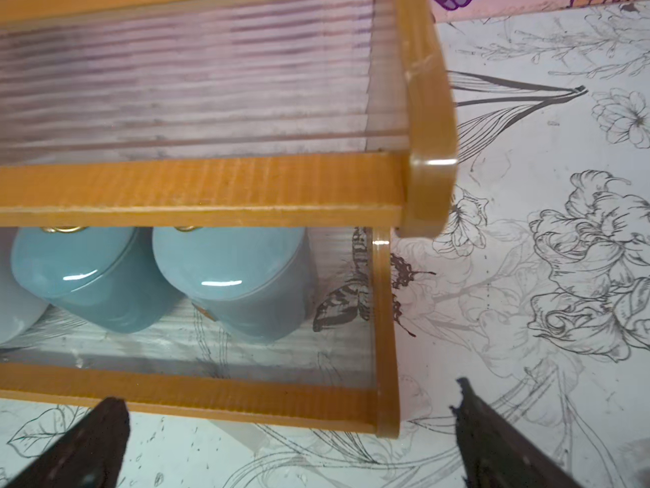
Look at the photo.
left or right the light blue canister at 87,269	left
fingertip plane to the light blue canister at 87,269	8.6 cm
